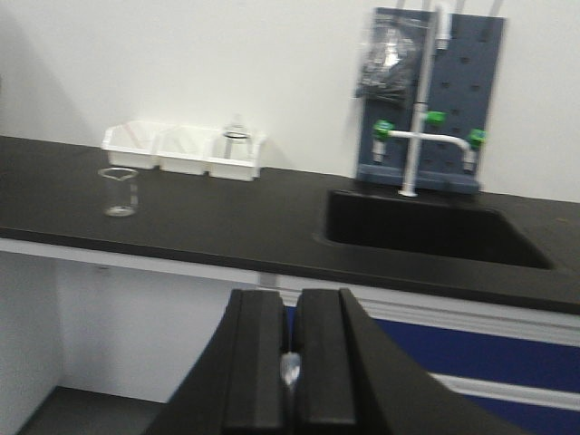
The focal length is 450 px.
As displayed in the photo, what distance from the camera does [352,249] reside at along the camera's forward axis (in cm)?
92.3

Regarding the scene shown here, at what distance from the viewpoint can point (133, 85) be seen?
4.866ft

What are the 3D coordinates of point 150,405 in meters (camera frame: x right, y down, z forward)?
(-0.429, 0.625, 1.393)

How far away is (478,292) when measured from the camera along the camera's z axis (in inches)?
31.81

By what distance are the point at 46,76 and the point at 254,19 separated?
72.4cm

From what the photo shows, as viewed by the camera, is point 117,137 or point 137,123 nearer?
point 117,137

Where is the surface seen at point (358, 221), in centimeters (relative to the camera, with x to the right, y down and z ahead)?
(20.4, 5.3, 133.0)

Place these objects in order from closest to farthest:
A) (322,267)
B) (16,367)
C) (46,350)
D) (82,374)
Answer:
1. (322,267)
2. (16,367)
3. (46,350)
4. (82,374)

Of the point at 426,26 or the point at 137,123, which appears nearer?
the point at 426,26

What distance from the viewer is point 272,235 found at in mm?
963

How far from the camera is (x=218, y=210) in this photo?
107.7cm

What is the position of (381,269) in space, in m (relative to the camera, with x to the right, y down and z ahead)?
(0.173, 0.125, 0.849)

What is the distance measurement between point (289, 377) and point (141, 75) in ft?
5.036

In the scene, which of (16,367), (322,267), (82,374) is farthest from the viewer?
(82,374)

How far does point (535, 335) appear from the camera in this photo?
83.7cm

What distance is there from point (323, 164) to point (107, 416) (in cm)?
102.1

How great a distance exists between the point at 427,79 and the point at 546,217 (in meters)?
0.514

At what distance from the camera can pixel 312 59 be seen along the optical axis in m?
1.405

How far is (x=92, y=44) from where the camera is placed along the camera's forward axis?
145.2 centimetres

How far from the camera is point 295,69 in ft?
4.654

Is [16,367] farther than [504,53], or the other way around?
[504,53]

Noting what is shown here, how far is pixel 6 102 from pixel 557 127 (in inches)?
71.13

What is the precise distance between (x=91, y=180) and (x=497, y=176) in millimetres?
1230
